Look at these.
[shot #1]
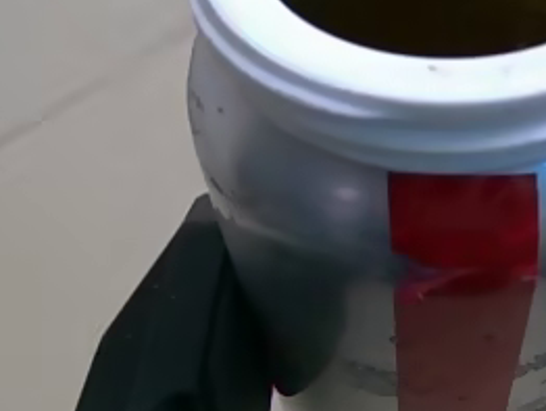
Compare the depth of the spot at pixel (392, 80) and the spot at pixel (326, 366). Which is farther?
the spot at pixel (326, 366)
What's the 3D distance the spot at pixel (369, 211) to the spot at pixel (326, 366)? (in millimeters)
Approximately 27 mm.
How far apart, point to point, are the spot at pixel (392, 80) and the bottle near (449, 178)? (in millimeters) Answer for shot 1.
approx 10 mm
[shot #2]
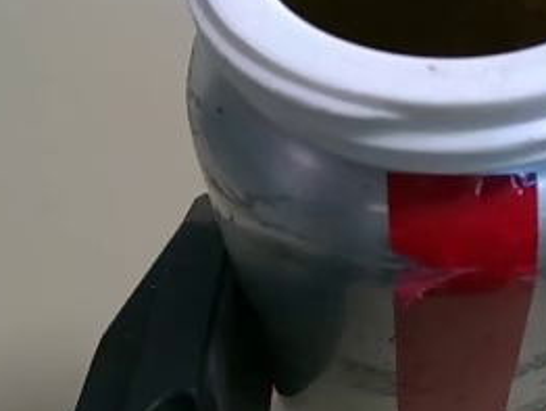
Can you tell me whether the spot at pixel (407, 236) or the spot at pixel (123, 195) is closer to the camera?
It looks like the spot at pixel (407, 236) is nearer.
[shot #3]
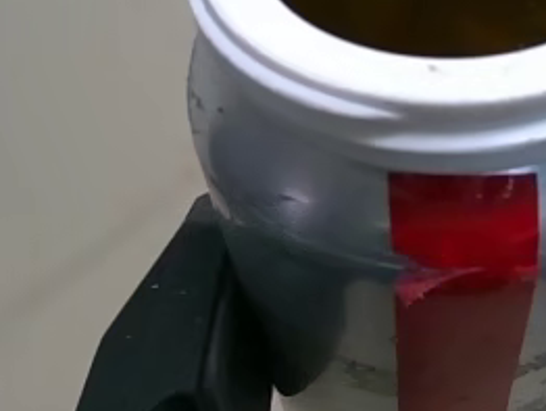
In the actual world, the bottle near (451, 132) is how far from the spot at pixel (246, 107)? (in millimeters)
~18 mm
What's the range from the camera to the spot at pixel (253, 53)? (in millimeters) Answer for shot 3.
It's roughly 66 mm from the lens.
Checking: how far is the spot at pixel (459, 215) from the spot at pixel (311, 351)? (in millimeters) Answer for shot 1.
I'd say 29 mm.
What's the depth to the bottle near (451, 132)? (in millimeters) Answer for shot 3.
62 mm or so.
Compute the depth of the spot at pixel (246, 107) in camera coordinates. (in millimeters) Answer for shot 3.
The depth is 71 mm.
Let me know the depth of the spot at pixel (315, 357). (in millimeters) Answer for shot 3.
Estimated at 91 mm.
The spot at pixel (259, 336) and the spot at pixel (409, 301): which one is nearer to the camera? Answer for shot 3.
I'd say the spot at pixel (409, 301).
